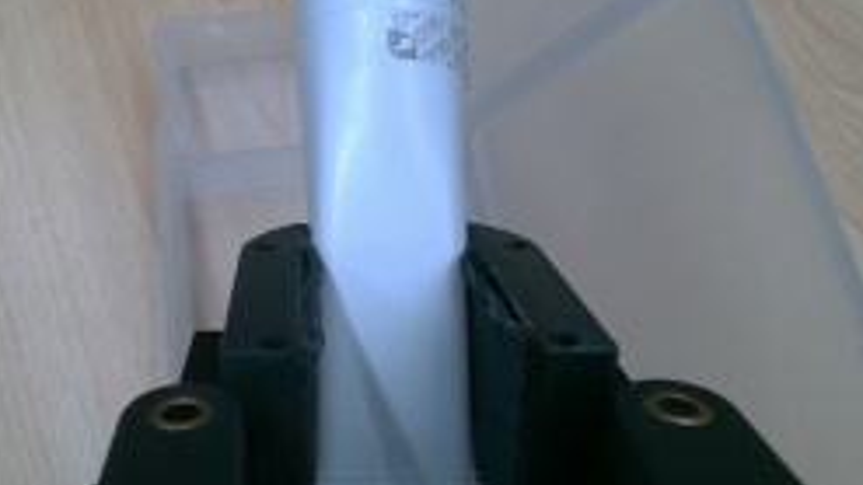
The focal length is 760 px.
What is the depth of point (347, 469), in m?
0.090
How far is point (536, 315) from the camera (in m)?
0.079
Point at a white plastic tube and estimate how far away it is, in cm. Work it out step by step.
Position in the image: (386, 148)
Opposite edges: (311, 229), (464, 228)
Apparent size = sqrt((464 - 311)^2 + (229 - 228)^2) = 153 px
True size ≈ 1.9 cm
Distance = focal length * true size / apparent size = 760 * 1.9 / 153 = 9.4 cm
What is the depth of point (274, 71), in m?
0.216
